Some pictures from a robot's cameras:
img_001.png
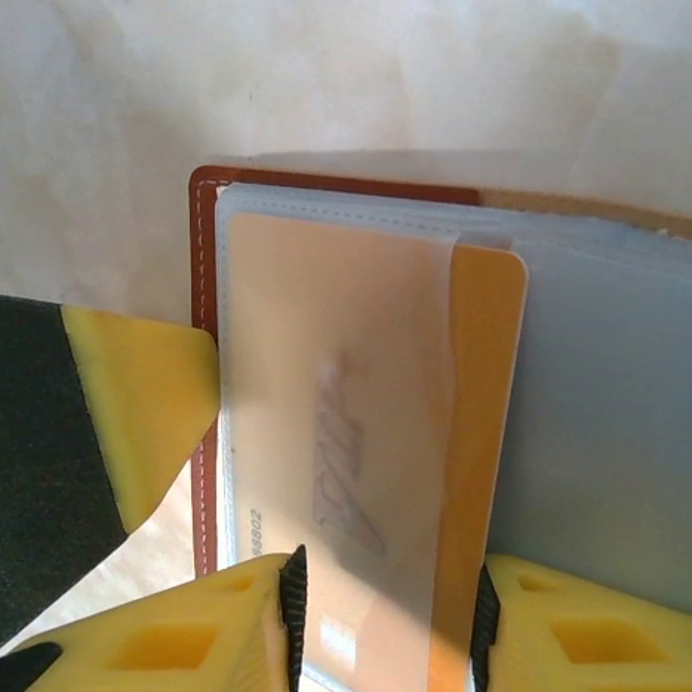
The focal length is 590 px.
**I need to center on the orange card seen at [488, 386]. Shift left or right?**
right

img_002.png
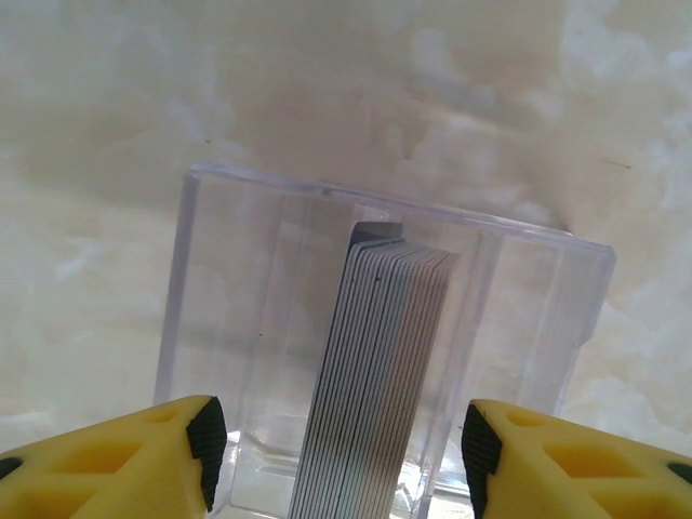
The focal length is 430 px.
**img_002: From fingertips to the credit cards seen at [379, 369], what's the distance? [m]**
0.016

